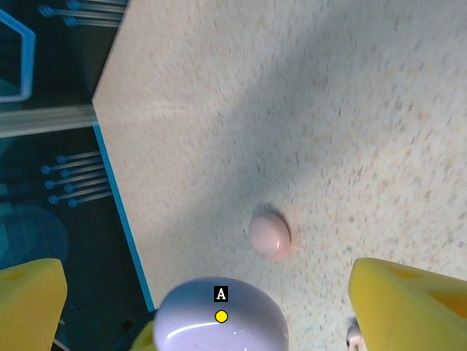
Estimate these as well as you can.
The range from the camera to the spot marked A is 10 cm.
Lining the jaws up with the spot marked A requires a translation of 1 cm right and 2 cm down.
